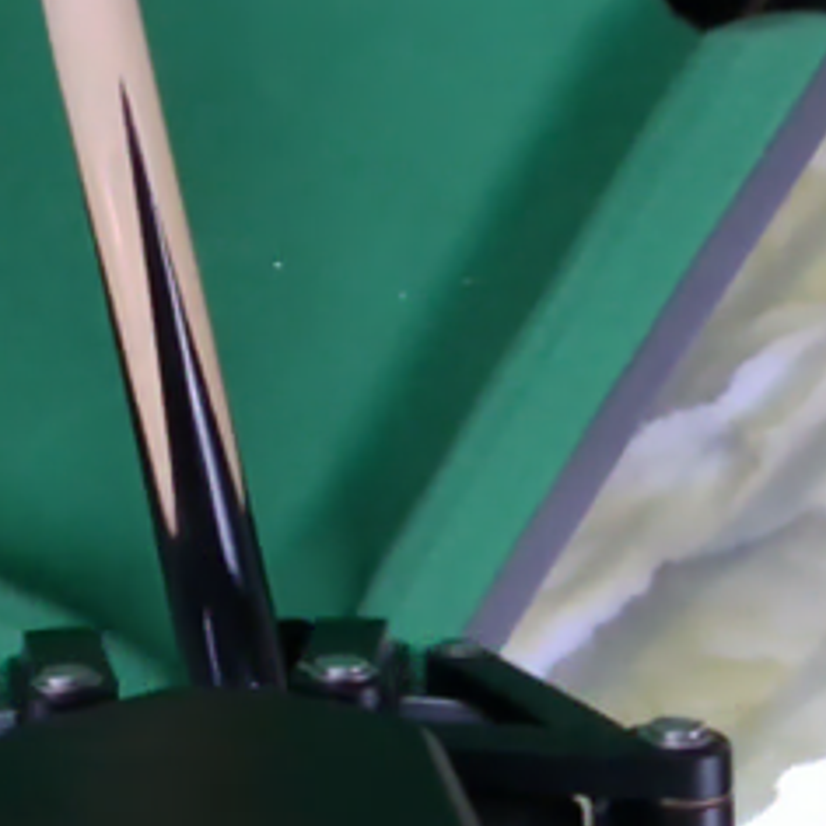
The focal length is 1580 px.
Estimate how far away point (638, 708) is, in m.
0.393
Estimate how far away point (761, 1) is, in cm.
31.1
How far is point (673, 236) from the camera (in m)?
0.294
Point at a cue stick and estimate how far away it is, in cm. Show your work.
Position in the image: (145, 246)
Opposite edges: (77, 149), (166, 130)
Apparent span = sqrt((166 - 77)^2 + (149 - 130)^2) = 91 px
Real span: about 1.6 cm
Distance = focal length * real span / apparent span = 1580 * 1.6 / 91 = 27.8 cm
